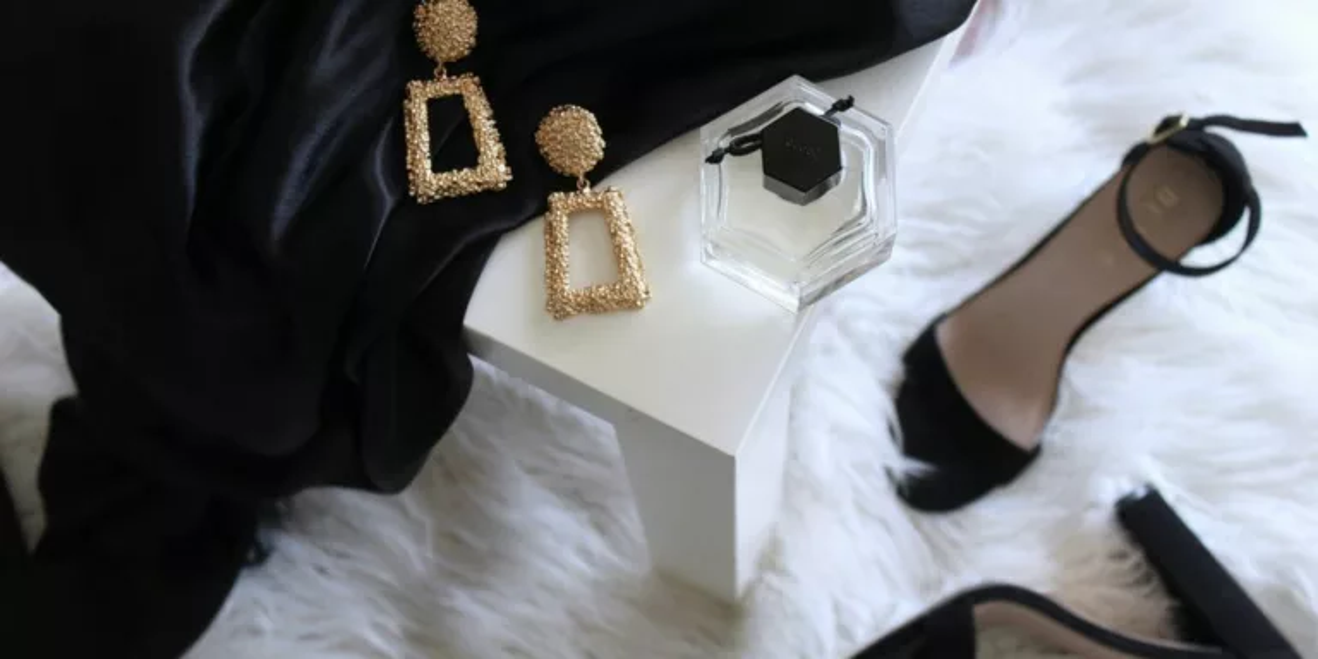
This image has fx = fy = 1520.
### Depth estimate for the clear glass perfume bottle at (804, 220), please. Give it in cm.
about 52.3 centimetres

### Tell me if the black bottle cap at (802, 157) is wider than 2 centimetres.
yes

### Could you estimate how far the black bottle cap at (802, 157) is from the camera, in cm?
about 51.4 centimetres

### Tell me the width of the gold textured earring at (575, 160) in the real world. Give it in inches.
about 1.1 inches

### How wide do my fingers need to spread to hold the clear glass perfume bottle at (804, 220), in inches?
about 2.9 inches

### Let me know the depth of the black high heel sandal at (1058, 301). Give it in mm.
about 717 millimetres

